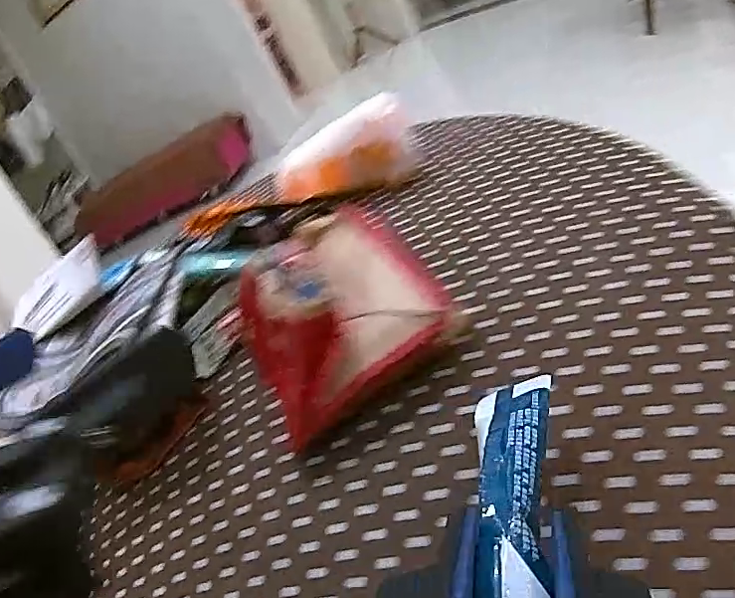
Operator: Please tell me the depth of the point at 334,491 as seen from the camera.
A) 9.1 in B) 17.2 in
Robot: A
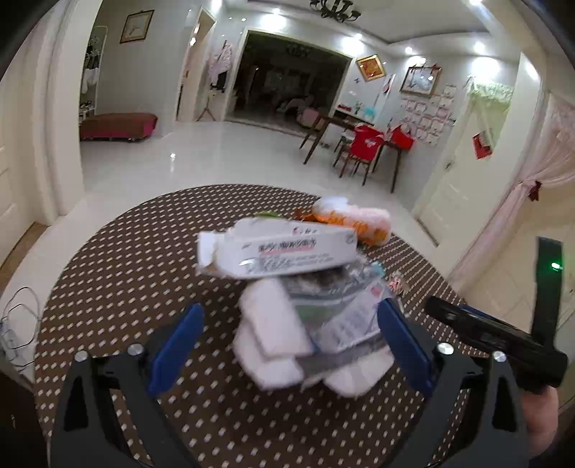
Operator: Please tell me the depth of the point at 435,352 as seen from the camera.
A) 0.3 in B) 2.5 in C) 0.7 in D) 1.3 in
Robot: B
